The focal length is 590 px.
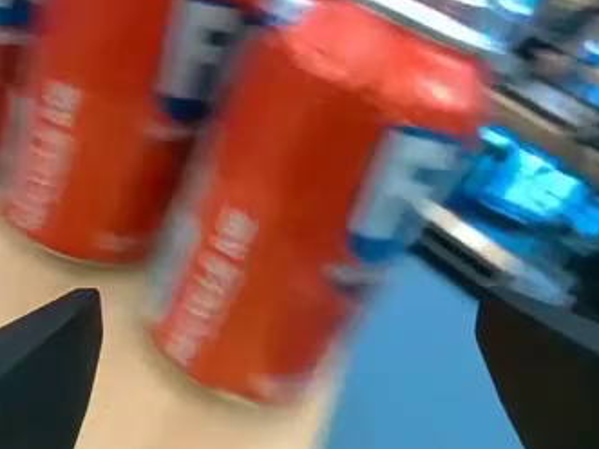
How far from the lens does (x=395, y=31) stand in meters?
0.153

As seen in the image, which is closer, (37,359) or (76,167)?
(37,359)

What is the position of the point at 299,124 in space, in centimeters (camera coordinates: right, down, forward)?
(0.0, -2.6, 15.0)

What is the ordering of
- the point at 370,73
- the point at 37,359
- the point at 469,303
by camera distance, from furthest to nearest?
1. the point at 469,303
2. the point at 370,73
3. the point at 37,359

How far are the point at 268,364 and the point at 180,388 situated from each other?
2.9 cm

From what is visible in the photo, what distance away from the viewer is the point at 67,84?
170 mm

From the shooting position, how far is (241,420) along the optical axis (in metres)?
0.182

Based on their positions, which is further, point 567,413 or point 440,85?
point 440,85

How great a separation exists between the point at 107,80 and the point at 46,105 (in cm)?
2.5

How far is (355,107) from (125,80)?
69 mm

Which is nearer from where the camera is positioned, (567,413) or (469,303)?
(567,413)

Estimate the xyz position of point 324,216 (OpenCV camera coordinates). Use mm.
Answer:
(6, -2, 159)

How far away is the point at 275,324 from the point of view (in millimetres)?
177

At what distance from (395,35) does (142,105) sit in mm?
75

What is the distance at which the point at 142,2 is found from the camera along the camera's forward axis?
0.510ft

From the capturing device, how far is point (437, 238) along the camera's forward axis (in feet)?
2.316

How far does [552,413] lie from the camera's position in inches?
3.58

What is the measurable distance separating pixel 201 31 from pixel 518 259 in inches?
24.40

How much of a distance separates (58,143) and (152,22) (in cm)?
5.1

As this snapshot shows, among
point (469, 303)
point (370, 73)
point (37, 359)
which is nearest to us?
point (37, 359)

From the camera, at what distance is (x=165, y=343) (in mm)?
188

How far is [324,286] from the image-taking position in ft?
0.563

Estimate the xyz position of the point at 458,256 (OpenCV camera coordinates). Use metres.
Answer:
(0.181, 0.036, 0.700)
